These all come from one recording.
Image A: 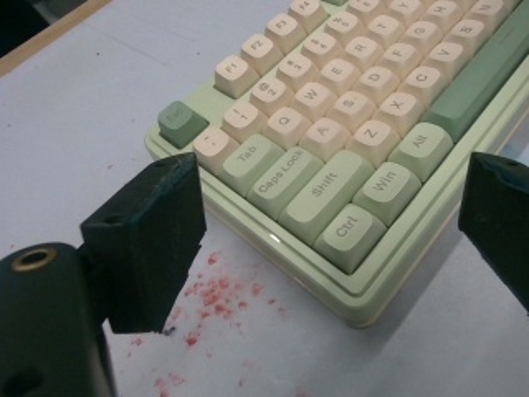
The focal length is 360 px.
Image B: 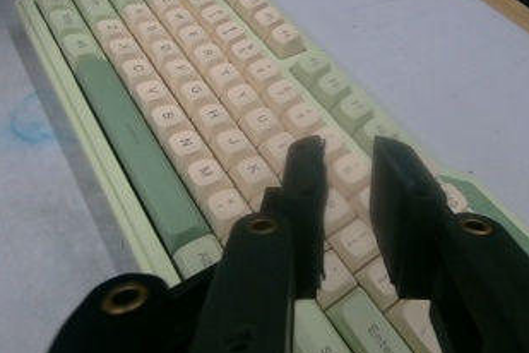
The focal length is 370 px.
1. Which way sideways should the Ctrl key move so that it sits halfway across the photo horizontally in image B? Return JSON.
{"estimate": "left"}
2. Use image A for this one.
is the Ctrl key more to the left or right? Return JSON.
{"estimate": "right"}
